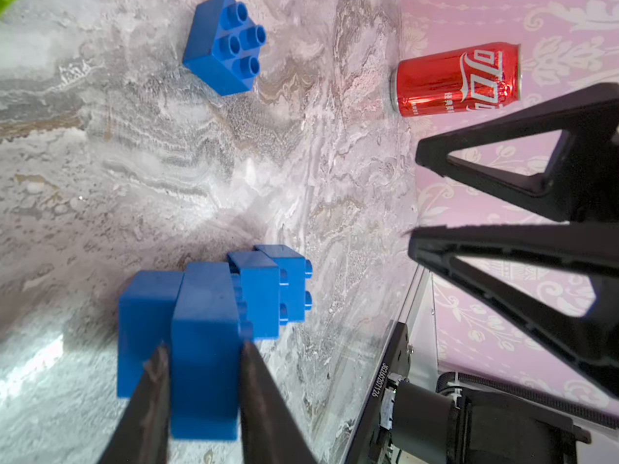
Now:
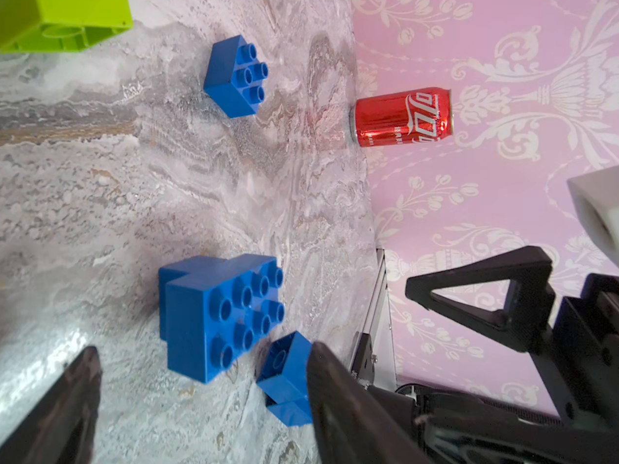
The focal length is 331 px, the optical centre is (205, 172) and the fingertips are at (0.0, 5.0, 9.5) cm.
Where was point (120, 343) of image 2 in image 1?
[66, 373]
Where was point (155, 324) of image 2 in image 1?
[115, 346]
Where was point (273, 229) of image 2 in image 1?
[282, 221]
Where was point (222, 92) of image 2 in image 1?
[204, 66]
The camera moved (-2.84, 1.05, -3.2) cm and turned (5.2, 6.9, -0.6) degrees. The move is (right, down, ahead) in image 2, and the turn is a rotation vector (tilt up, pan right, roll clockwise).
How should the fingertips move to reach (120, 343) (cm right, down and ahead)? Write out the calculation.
Match in image 1: (66, 373)
Lens distortion: small
Corrected for the turn = (66, 373) rotated by (-5.2, -6.9, 0.6) degrees = (2, 430)
Disparity in x = 2 - 120 = -118 px
Pixels from centre = 2 - 205 = -203 px
Depth = (focal length * move right - pixels from centre * move ahead) / disparity = (331 * (-2.84) - (-203) * (-3.2)) / (-118) = (-940.04 - 649.6) / (-118) = -1589.64 / (-118) = 13.5 cm
Right of the camera ~ -3.5 cm
Down from the camera ~ 6.5 cm
From the fingertips = (right, down, depth) - fingertips = (-3.5, 6.5, 13.5) - (0.0, 5.0, 9.5) = (-3.5, 1.5, 4.0) cm
Between the fingers? no
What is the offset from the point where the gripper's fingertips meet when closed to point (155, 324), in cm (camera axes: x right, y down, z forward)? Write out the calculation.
Match in image 1: (115, 346)
Lens distortion: small
Corrected for the turn = (115, 346) rotated by (-5.2, -6.9, 0.6) degrees = (62, 394)
Disparity in x = 62 - 155 = -93 px
Pixels from centre = 62 - 205 = -143 px
Depth = (focal length * move right - pixels from centre * move ahead) / disparity = (331 * (-2.84) - (-143) * (-3.2)) / (-93) = (-940.04 - 457.6) / (-93) = -1397.64 / (-93) = 15.0 cm
Right of the camera ~ -2.3 cm
Down from the camera ~ 6.5 cm
From the fingertips = (right, down, depth) - fingertips = (-2.3, 6.5, 15.0) - (0.0, 5.0, 9.5) = (-2.3, 1.5, 5.5) cm
Between the fingers? no
